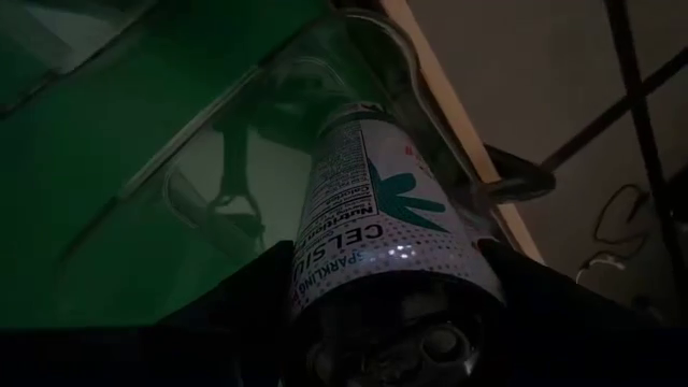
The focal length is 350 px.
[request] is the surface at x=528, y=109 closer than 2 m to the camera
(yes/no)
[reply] Yes.
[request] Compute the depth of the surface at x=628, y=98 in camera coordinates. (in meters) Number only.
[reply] 1.282
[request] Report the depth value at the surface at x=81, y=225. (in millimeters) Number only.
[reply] 223
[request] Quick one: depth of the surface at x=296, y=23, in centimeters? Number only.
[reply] 21.1
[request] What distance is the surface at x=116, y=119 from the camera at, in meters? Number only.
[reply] 0.206
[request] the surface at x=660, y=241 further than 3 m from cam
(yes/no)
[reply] No.
